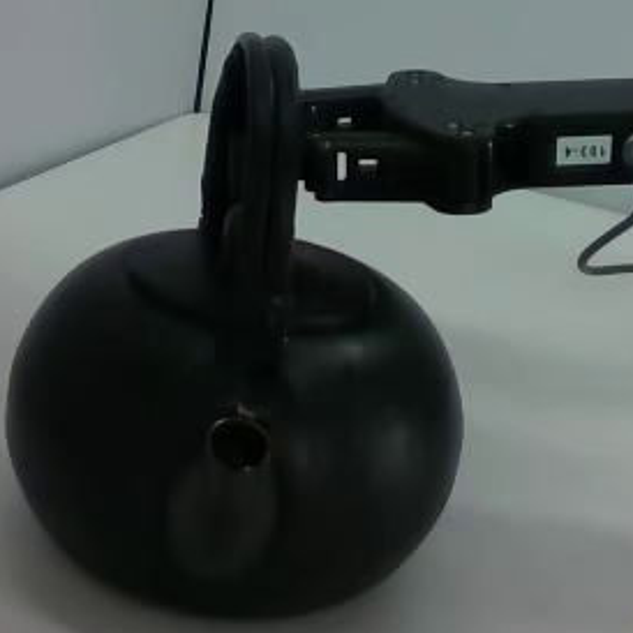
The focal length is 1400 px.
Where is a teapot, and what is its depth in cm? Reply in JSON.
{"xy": [232, 451], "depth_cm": 36.1}
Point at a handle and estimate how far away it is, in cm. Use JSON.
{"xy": [255, 165], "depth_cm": 36.8}
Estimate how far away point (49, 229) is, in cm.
68.1
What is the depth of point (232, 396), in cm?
36.4
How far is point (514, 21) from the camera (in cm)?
84.4
